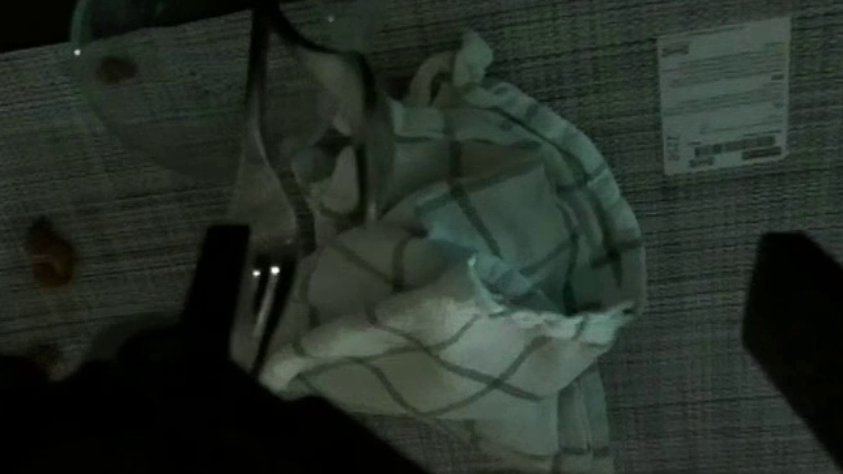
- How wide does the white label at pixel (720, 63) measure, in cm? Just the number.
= 4.4
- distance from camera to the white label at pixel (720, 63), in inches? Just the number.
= 13.6
